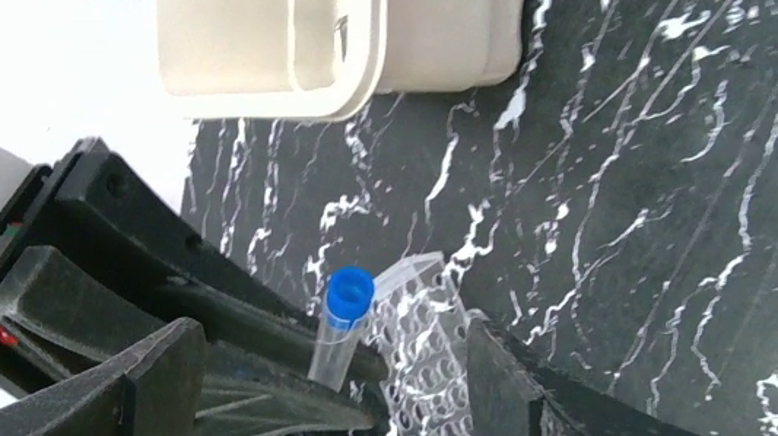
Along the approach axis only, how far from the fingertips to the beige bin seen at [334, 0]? 36.5 centimeters
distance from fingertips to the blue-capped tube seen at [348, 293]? 2.6 centimeters
